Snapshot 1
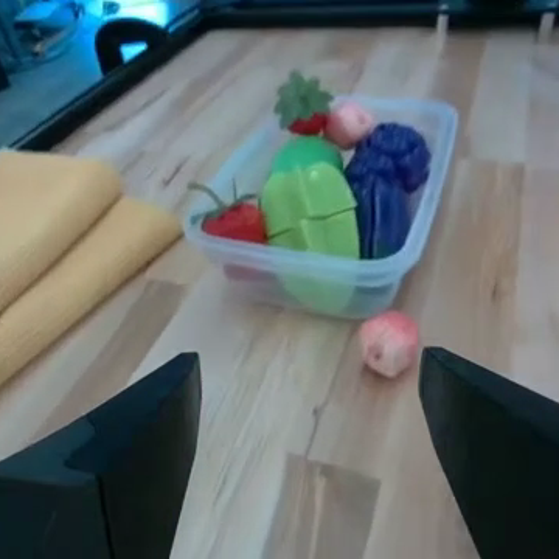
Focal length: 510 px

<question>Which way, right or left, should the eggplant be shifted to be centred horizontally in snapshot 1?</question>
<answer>Left</answer>
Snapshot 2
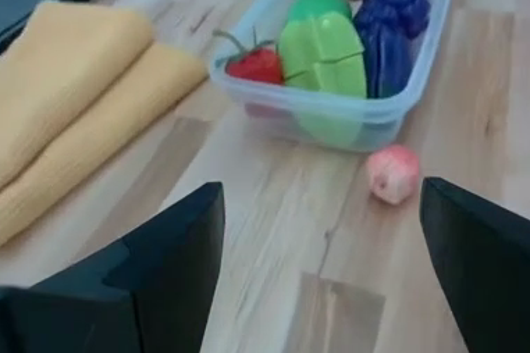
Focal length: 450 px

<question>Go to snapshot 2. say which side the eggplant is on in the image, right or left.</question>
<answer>Right</answer>
